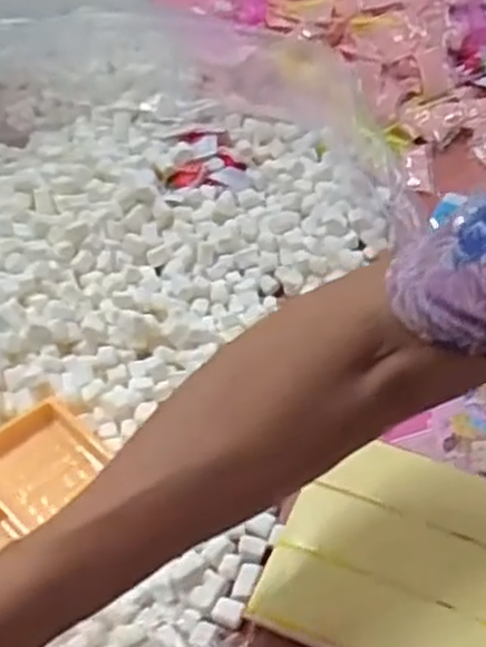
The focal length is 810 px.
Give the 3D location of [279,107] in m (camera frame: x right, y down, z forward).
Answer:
(0.030, -0.167, 0.652)

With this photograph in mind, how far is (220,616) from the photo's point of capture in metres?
0.414

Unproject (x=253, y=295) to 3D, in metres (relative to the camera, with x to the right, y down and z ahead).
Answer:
(0.008, -0.018, 0.560)

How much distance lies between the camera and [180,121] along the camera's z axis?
0.663 metres

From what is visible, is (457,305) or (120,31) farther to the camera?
(120,31)

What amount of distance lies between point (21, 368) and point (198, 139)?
249mm

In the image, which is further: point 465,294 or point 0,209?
point 0,209

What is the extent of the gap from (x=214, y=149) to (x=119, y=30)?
11.8 cm

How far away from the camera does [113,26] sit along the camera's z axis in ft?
2.161

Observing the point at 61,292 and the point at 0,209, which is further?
the point at 0,209

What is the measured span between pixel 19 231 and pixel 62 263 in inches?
1.44

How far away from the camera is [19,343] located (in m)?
0.509

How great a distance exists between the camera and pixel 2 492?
0.441 metres

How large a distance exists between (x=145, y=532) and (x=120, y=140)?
40.6 centimetres

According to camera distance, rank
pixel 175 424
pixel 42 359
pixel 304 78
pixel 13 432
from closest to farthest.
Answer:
pixel 175 424 < pixel 13 432 < pixel 42 359 < pixel 304 78

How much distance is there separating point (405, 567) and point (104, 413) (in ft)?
0.654

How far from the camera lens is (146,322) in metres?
0.522

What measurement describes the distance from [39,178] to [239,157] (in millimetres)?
148

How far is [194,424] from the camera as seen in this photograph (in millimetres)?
321

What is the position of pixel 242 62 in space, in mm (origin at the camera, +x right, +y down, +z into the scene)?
(2, -205, 671)

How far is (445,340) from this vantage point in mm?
310

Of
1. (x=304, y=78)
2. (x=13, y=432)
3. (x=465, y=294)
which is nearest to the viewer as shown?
(x=465, y=294)

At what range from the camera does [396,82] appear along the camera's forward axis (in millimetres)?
680
